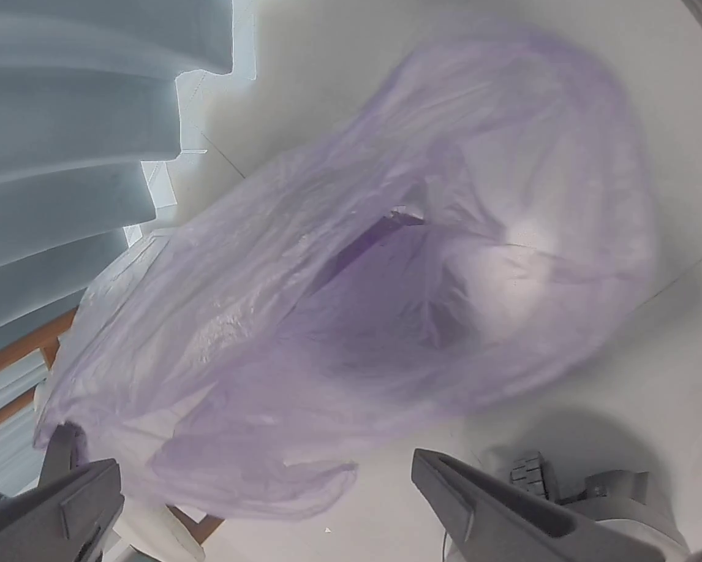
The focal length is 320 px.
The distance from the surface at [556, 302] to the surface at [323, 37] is 21.1 in.
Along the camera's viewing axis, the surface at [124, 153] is 16.8 in out.
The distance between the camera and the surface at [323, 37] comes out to 17.3 in.
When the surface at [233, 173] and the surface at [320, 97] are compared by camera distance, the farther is the surface at [233, 173].
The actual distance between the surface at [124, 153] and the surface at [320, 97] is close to 13.1 in.
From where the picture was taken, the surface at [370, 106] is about 17.7 in away.
